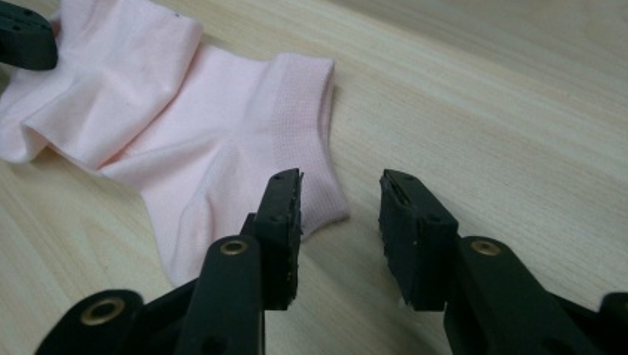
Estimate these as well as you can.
Question: At what distance from the camera does the sock at (185, 110) appear?
A) 66.9cm
B) 31.5cm
C) 14.8cm
D) 7.0cm
Answer: C)

Question: I want to know how far point (283, 285) is from the camera.
A) 3.8cm
B) 6.9cm
Answer: B)

Question: Point (619, 146) to the sock at (185, 110), how far?
A) 5.2cm
B) 30.0cm
C) 9.3cm
D) 16.7cm
Answer: D)

